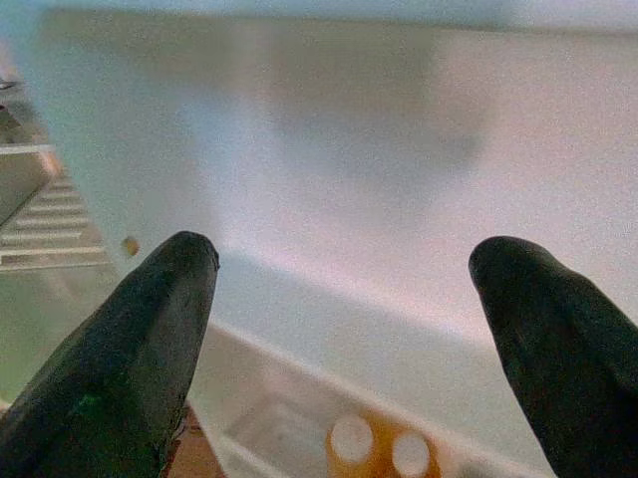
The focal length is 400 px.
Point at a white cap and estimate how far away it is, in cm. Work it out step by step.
Pixel: (351, 435)
Edge pixels: (330, 439), (372, 439)
Apparent span = 372 − 330 = 42 px
Actual span ≈ 3.8 cm
Depth = focal length × actual span / apparent span = 400 × 3.8 / 42 = 36.2 cm
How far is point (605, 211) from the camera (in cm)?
15.2
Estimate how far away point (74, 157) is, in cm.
21.3
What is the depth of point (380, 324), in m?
0.241
